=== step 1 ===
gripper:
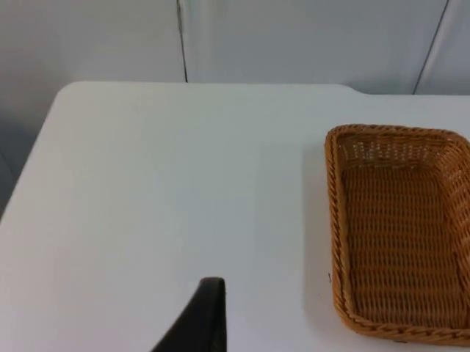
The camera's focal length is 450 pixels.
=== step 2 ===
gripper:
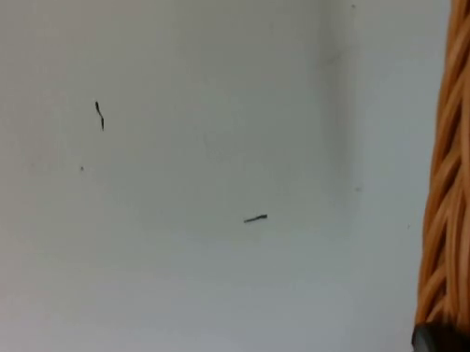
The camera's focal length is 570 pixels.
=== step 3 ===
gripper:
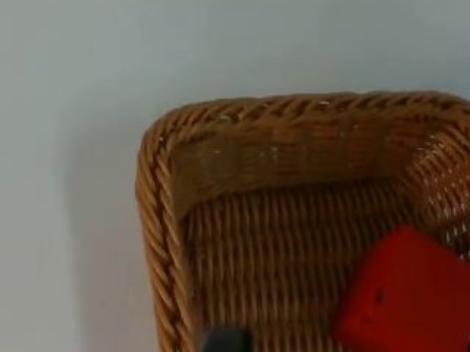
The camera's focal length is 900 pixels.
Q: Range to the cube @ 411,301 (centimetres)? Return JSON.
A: {"answer_cm": 40.7}
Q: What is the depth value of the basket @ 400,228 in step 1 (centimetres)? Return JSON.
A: {"answer_cm": 56.4}
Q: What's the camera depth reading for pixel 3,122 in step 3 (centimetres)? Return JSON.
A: {"answer_cm": 46.2}
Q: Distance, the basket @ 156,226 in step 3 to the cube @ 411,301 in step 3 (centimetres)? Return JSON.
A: {"answer_cm": 11.9}
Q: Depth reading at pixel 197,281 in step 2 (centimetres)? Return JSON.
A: {"answer_cm": 31.6}
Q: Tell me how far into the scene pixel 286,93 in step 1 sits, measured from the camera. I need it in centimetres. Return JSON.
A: {"answer_cm": 75.4}
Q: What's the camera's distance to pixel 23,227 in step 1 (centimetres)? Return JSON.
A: {"answer_cm": 57.6}
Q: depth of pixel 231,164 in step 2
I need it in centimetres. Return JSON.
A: {"answer_cm": 31.2}
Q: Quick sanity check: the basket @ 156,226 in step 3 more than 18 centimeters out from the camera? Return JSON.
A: {"answer": true}
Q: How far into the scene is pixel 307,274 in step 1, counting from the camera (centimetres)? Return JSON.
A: {"answer_cm": 53.5}
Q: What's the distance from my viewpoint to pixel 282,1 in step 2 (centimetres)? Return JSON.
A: {"answer_cm": 30.7}
